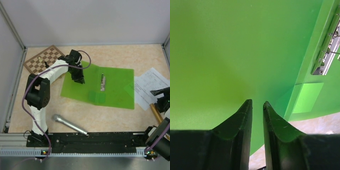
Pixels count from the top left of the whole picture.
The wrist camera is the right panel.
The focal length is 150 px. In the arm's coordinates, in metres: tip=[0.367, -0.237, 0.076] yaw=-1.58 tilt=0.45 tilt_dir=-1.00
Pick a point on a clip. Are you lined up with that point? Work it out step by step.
Clip: pixel (339, 35)
Where the gripper would land: (239, 75)
Offset right in the picture ≈ 0.140 m
Offset up in the picture ≈ 0.036 m
Picture right, in the arm's axes = (cos(yaw), sin(yaw)) = (cos(-1.58), sin(-1.58)) = (-0.009, -1.000)
Picture up, in the arm's axes = (-sin(yaw), cos(yaw)) = (1.000, -0.009)
Move = offset right × picture right + offset up × picture up = 0.140 × (-0.009, -1.000) + 0.036 × (1.000, -0.009) = (0.035, -0.140) m
Target = tip + move = (0.367, -0.237) + (0.035, -0.140) = (0.402, -0.377) m
Length of the move = √(0.035² + (-0.140)²) = 0.144 m
Lined up (within 0.02 m)? 0.144 ≥ 0.02, so no
